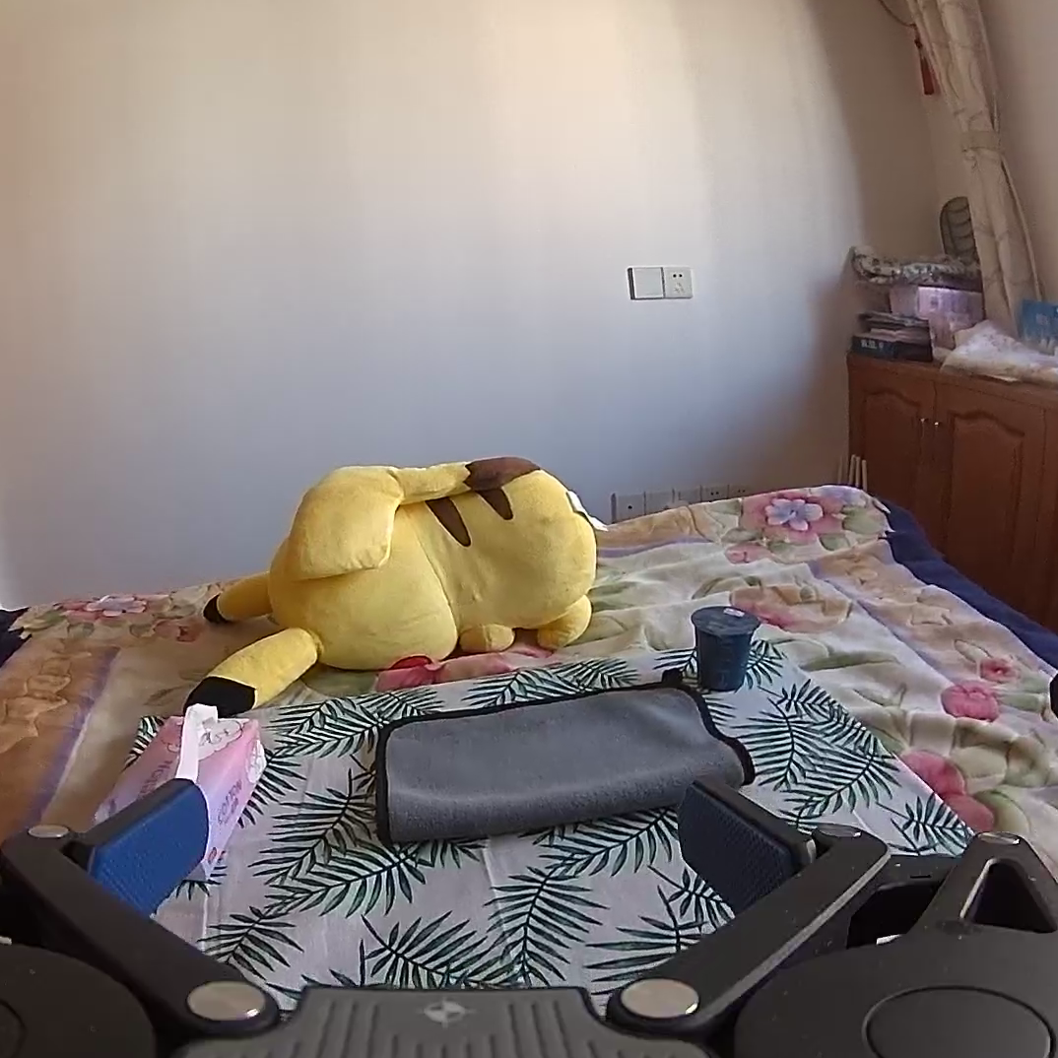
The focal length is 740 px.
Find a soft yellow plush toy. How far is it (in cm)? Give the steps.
Position in the image: (394, 562)
Edges: (360, 467), (399, 658)
Size in pixels = √((399 - 360)² + (658 - 467)²) = 195 px
Physical size ≈ 21.7 cm
Depth = focal length × physical size / size in pixels = 740 × 21.7 / 195 = 82.3 cm
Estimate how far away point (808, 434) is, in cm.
181.9
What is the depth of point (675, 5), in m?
1.335
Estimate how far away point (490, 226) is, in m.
1.560
